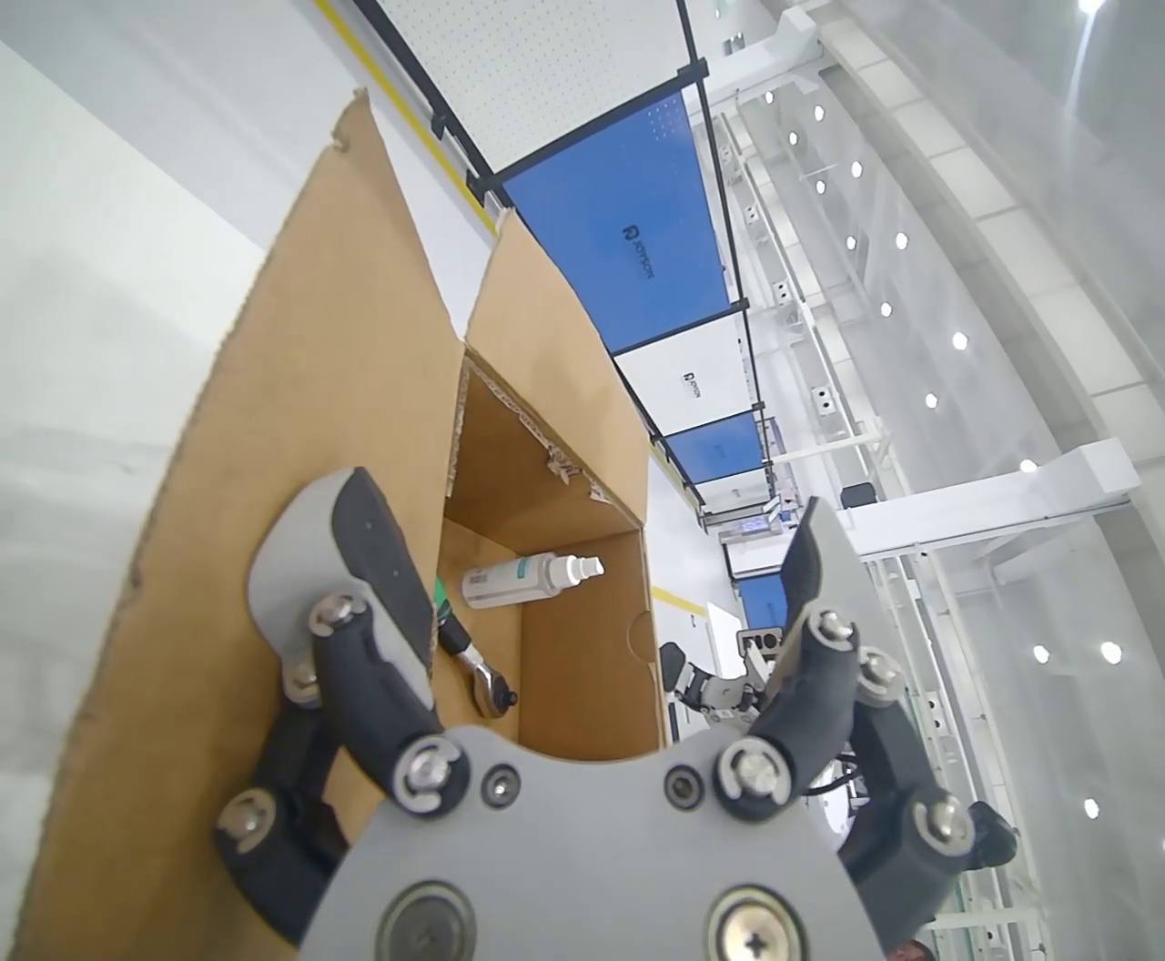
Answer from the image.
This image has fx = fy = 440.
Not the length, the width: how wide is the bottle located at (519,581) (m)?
0.040
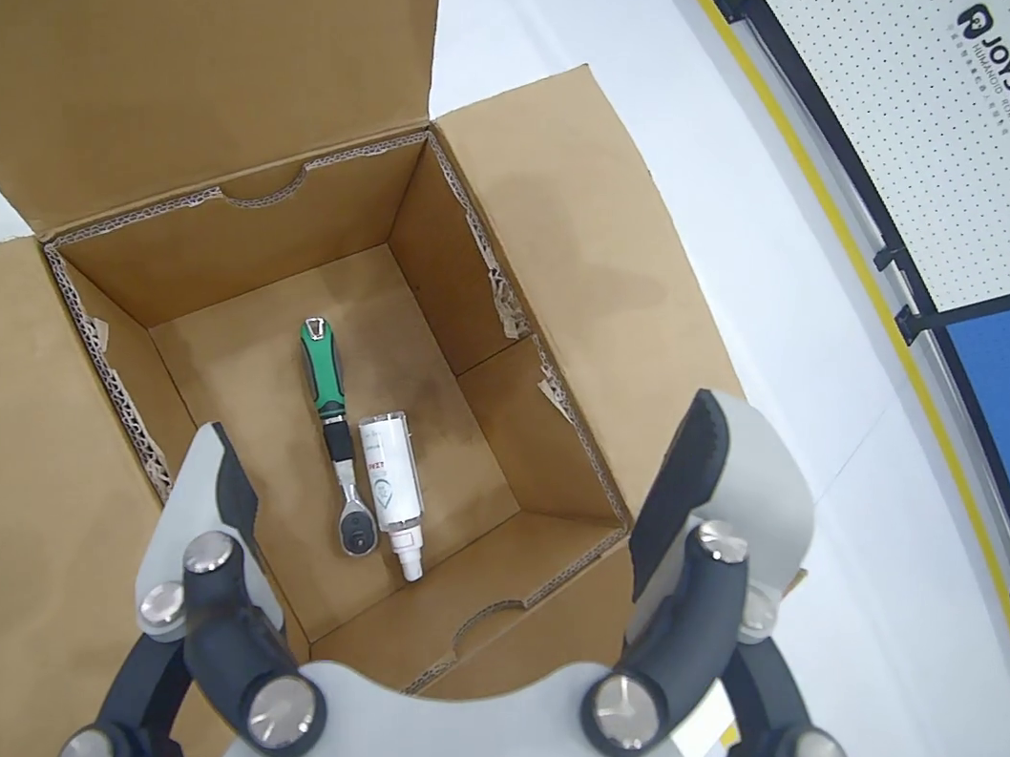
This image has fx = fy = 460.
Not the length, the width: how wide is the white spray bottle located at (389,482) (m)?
0.037
